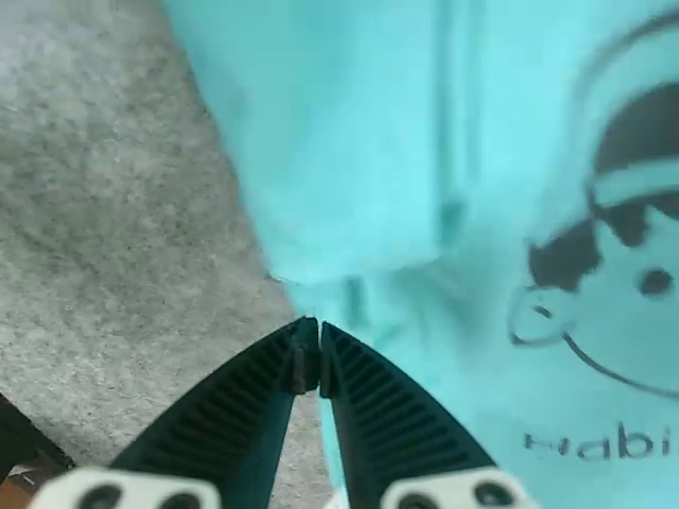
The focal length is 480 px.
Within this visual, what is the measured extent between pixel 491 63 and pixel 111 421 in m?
0.217

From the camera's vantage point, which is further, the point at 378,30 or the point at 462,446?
the point at 378,30

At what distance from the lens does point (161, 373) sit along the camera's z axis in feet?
0.658

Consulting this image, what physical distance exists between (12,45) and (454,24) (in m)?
0.117

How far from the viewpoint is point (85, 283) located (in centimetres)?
17.6

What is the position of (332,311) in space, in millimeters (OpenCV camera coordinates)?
(-6, 19, 164)

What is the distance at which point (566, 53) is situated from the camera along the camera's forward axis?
0.115 metres

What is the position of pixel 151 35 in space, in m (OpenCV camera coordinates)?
(-0.052, -0.058, 0.126)

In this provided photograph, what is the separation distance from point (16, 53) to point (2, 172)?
41 mm

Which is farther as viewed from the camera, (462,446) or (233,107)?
(233,107)

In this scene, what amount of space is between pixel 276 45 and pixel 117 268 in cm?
9.9

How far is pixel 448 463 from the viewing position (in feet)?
0.273

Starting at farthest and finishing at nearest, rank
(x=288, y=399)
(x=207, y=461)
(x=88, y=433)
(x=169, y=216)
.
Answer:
(x=88, y=433)
(x=169, y=216)
(x=288, y=399)
(x=207, y=461)

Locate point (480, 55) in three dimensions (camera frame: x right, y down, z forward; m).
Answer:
(0.031, -0.048, 0.116)

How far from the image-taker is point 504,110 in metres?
0.123

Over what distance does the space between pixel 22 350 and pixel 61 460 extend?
0.079m

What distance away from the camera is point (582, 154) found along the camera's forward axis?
5.03 inches

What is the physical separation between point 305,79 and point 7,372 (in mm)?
187

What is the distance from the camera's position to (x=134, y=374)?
0.663ft

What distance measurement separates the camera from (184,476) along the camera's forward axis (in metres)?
0.078

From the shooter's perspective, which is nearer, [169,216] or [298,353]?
[298,353]

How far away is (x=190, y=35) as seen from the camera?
125mm

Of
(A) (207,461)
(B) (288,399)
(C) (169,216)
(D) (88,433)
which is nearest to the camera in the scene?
(A) (207,461)
